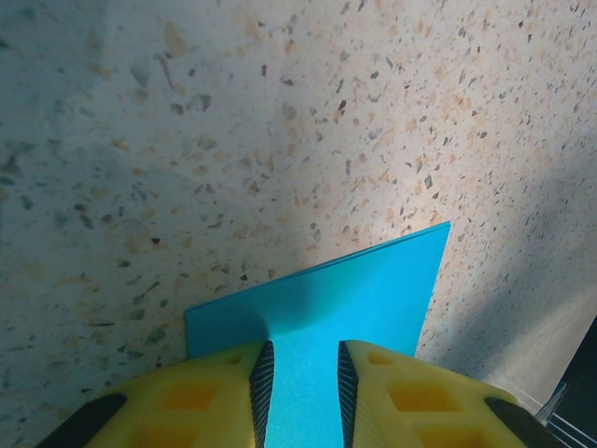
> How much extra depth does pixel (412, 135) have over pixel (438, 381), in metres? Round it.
0.03
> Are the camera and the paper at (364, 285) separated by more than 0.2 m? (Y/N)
N
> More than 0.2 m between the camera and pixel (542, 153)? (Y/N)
N
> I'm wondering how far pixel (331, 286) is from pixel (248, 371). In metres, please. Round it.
0.04
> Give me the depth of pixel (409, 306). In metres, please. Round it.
0.13
